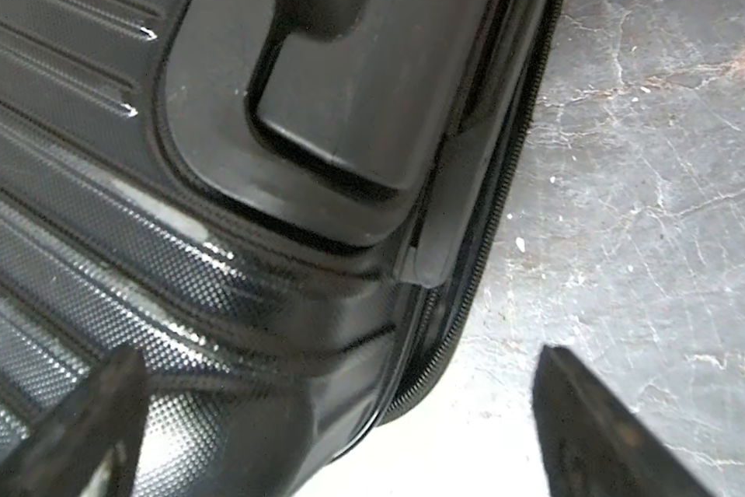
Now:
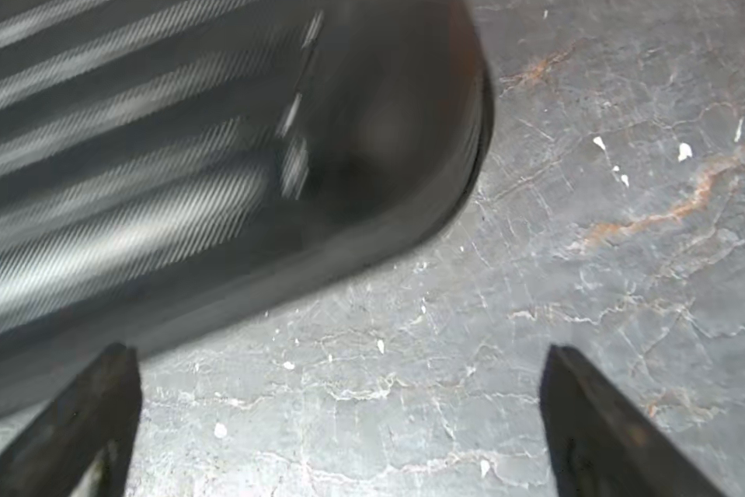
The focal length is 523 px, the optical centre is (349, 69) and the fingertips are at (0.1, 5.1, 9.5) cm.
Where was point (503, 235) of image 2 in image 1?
[688, 260]
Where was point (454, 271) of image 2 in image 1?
[618, 292]
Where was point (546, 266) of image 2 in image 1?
out of view
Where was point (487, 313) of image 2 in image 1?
[658, 348]
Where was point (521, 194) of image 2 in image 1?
[717, 213]
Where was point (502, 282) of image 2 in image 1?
[681, 316]
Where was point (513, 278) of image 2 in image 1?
[698, 314]
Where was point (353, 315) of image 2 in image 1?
[490, 321]
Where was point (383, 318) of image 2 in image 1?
[525, 331]
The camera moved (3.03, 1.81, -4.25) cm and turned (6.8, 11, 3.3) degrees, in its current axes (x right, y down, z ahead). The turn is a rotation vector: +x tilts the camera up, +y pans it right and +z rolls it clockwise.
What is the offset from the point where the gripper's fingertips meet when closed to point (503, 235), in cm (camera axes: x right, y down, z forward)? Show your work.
Same point in image 1: (688, 260)
Lens distortion: small
Without the rotation = (688, 260) rotated by (-6.8, -11, -3.3) degrees = (583, 294)
Disparity in x = 583 - 503 = 80 px
Pixels from centre = 583 - 349 = 234 px
Depth = (focal length * move right - pixels from centre * move ahead) / disparity = (523 * 3.03 - 234 * (-4.25)) / 80 = (1584.69 - (-994.5)) / 80 = 2579.19 / 80 = 32.2 cm
Right of the camera ~ 9.5 cm
Down from the camera ~ 9.5 cm
From the fingertips = (right, down, depth) - fingertips = (9.5, 9.5, 32.2) - (0.1, 5.1, 9.5) = (9.4, 4.4, 22.7) cm
Is that point where the fingertips would close? no
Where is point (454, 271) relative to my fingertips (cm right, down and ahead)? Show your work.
Same point in image 1: (618, 292)
Lens distortion: small
Without the rotation = (618, 292) rotated by (-6.8, -11, -3.3) degrees = (525, 335)
Disparity in x = 525 - 454 = 71 px
Pixels from centre = 525 - 349 = 176 px
Depth = (focal length * move right - pixels from centre * move ahead) / disparity = (523 * 3.03 - 176 * (-4.25)) / 71 = (1584.69 - (-748)) / 71 = 2332.69 / 71 = 32.9 cm
Right of the camera ~ 6.6 cm
Down from the camera ~ 11.8 cm
From the fingertips = (right, down, depth) - fingertips = (6.6, 11.8, 32.9) - (0.1, 5.1, 9.5) = (6.5, 6.7, 23.4) cm
Is that point where the fingertips would close? no
